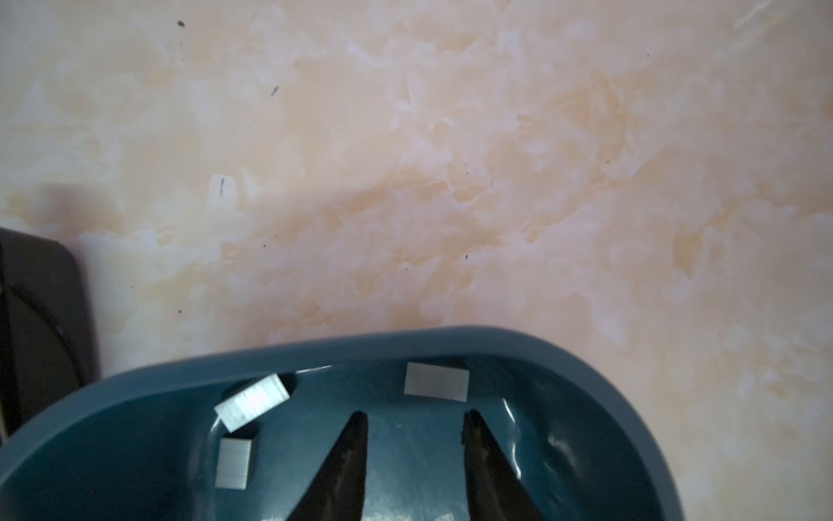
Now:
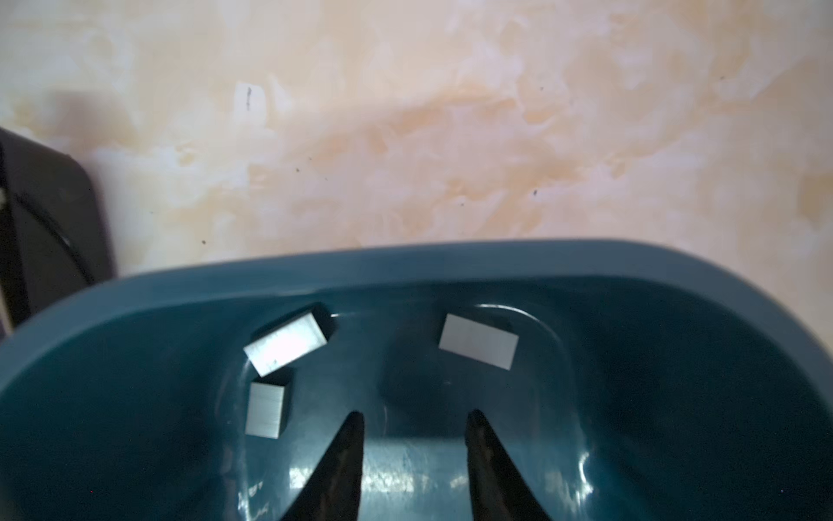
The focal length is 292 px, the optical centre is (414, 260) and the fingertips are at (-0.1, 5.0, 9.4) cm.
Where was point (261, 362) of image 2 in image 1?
[231, 419]
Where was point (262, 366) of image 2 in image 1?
[231, 422]
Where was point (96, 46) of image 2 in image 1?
[86, 146]
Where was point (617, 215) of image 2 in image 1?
[533, 273]
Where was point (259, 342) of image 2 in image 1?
[228, 401]
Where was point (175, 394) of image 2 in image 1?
[151, 456]
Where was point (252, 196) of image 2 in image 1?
[224, 269]
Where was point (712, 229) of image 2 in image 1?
[610, 280]
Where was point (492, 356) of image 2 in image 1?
[449, 392]
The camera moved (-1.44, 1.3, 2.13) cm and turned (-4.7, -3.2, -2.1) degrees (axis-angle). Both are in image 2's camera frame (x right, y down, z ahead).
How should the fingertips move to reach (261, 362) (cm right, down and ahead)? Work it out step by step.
Same point in image 1: (231, 419)
Lens distortion: small, but non-square pixels can throw off triangulation
Estimated depth ≈ 10.4 cm
Right of the camera ≈ -5.4 cm
Down from the camera ≈ 3.4 cm
From the fingertips = (right, down, depth) - fingertips = (-5.4, 3.4, 10.4) - (-0.1, 5.0, 9.4) = (-5.3, -1.6, 1.0) cm
Would closing now pinch that exact spot? no
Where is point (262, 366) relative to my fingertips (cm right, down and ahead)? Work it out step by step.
Same point in image 1: (231, 422)
Lens distortion: small, but non-square pixels can throw off triangulation
Estimated depth ≈ 10.4 cm
Right of the camera ≈ -5.4 cm
Down from the camera ≈ 3.5 cm
From the fingertips = (right, down, depth) - fingertips = (-5.4, 3.5, 10.4) - (-0.1, 5.0, 9.4) = (-5.3, -1.5, 1.0) cm
Would closing now pinch that exact spot? no
